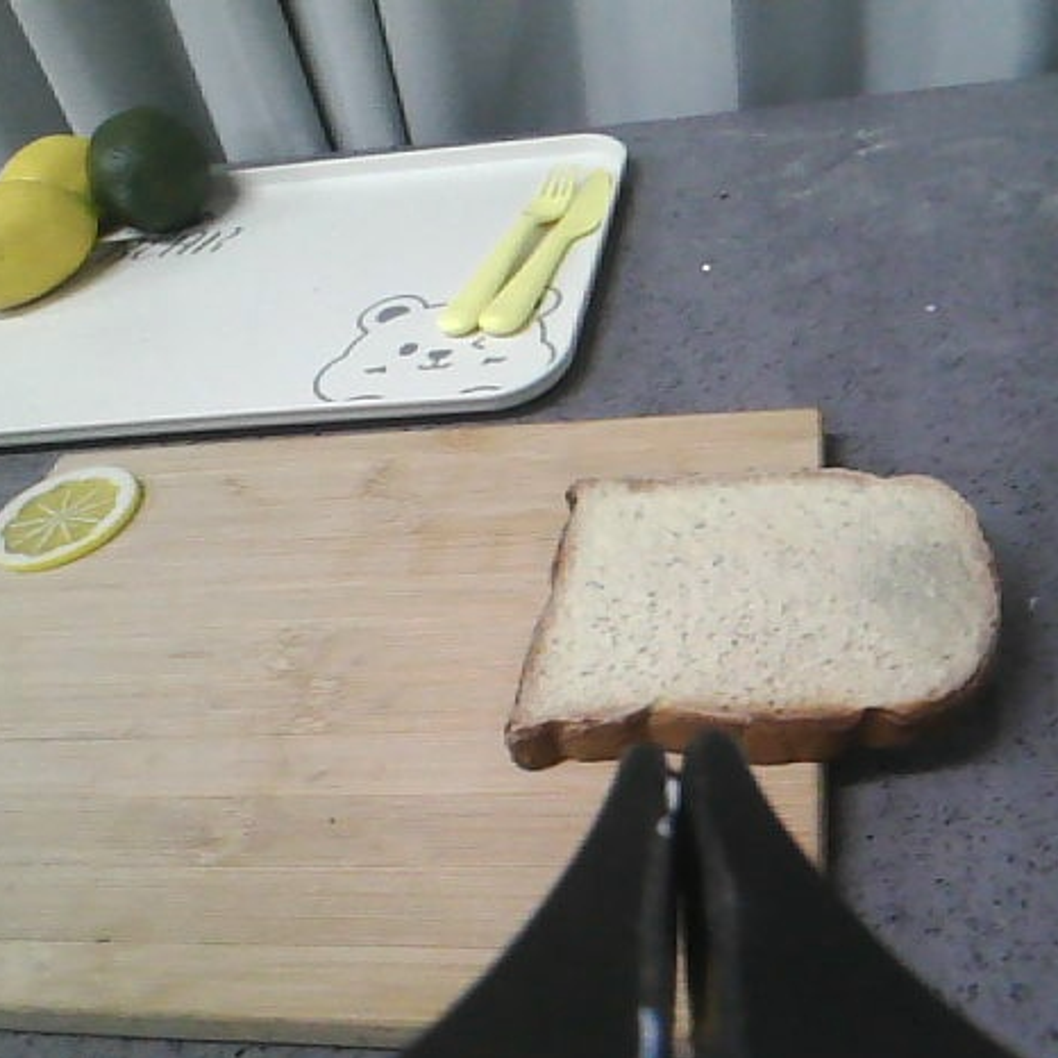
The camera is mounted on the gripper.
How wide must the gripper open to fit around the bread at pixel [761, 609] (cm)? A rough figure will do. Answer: I'd put it at 14cm.
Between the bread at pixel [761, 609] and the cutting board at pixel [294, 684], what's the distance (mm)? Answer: About 154mm apart.
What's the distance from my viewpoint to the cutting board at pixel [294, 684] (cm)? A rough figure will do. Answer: Its depth is about 36cm.
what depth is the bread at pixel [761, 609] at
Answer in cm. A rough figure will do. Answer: Depth: 33cm.
